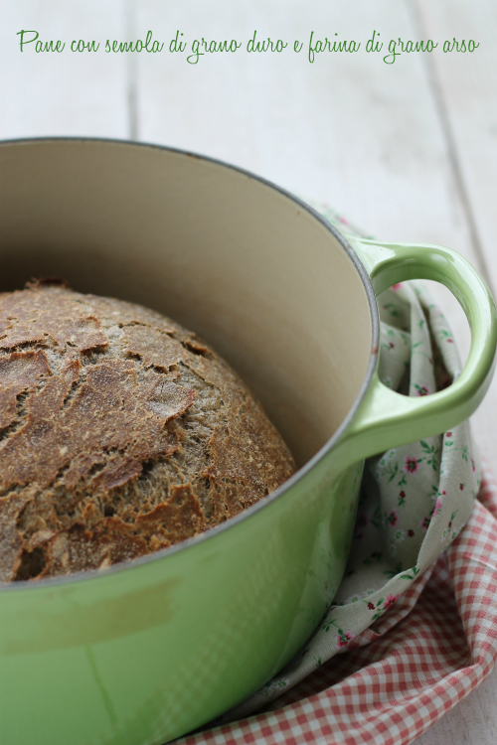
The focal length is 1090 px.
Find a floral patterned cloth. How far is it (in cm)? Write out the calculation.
Location: (393, 491)
Edge pixels: (249, 713), (440, 312)
Size in the image = √((440 - 249)² + (713 - 312)²) = 444 px
Actual size ≈ 21.0 cm
Distance from the camera = focal length · actual size / size in the image = 1090 · 21.0 / 444 = 51.6 cm
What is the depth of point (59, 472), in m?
0.454
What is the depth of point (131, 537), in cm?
44.7
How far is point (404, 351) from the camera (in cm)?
55.8
